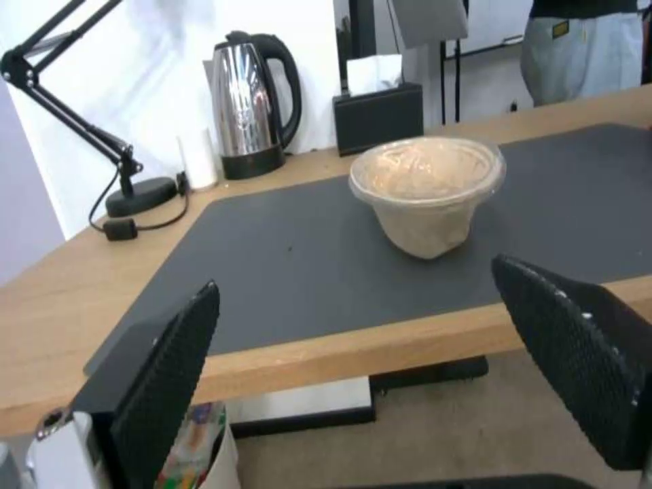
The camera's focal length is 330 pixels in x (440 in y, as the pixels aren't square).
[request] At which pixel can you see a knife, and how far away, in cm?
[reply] I can't see the knife here.
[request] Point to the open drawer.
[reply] I can't tell, because I don't see any open drawer.
